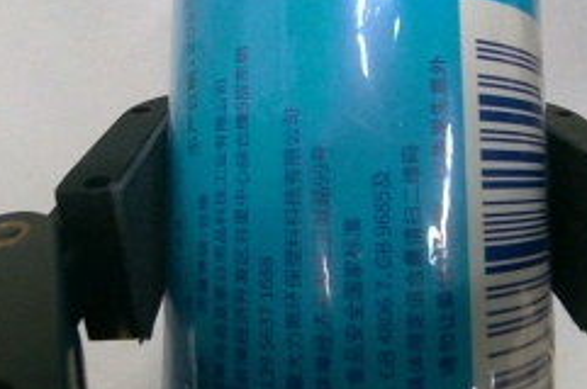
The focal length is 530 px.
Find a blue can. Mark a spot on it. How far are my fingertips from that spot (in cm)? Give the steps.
Where the fingertips would meet: at (335, 123), depth: about 10.8 cm
Blue can: at (359, 309), depth: about 6.8 cm
Forward = object depth - fingertip depth = 6.8 - 10.8 = -4.0 cm
Right of the fingertips: about 0.1 cm
Down from the fingertips: about 2.6 cm
Distance = sqrt(forward^2 + right^2 + down^2) = sqrt((-4.0)^2 + 0.1^2 + 2.6^2) = 4.8 cm
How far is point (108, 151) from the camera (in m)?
0.083
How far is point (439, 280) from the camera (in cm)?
7.0
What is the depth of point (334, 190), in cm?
7.0
